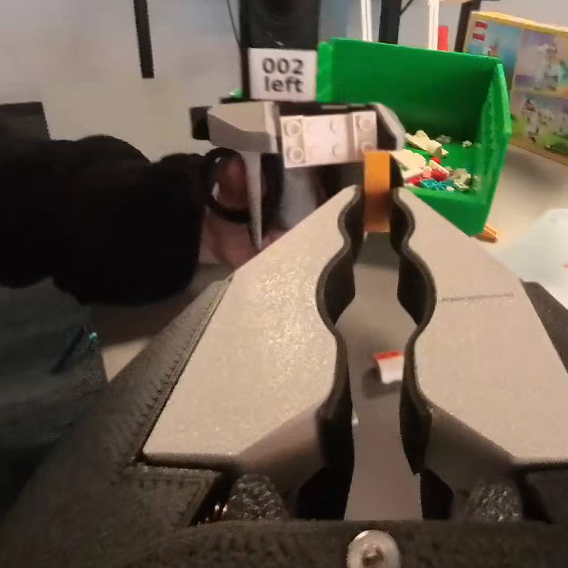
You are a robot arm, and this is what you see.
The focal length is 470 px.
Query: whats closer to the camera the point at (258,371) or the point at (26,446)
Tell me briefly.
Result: Looks like the point at (258,371).
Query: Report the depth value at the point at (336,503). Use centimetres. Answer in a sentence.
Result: The depth is 21.7cm.
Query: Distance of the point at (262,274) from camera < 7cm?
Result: no
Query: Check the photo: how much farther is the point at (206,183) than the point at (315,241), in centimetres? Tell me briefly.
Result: 12.1cm.
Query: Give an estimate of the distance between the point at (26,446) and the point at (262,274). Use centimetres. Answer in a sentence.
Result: My estimate is 37.1cm.
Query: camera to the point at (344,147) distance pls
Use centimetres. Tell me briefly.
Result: Depth: 15.1cm.
